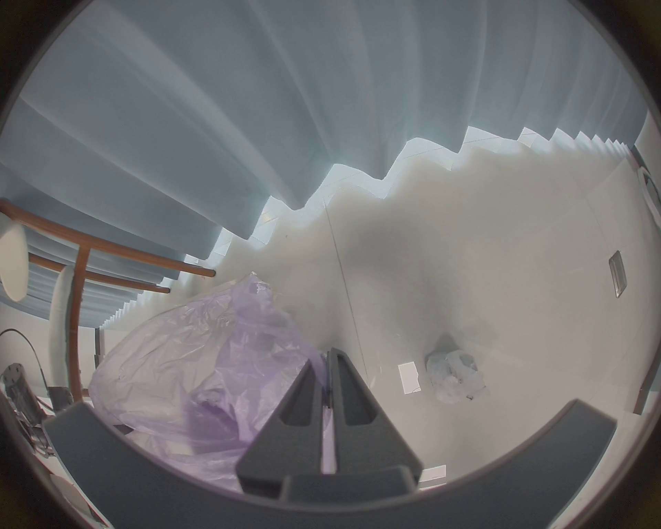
the spot at pixel x=275, y=237 distance from viewpoint:
47.6 centimeters
the spot at pixel x=442, y=314 distance from viewpoint:
30.1 centimeters
the spot at pixel x=334, y=140 distance from viewpoint:
34.3 centimeters
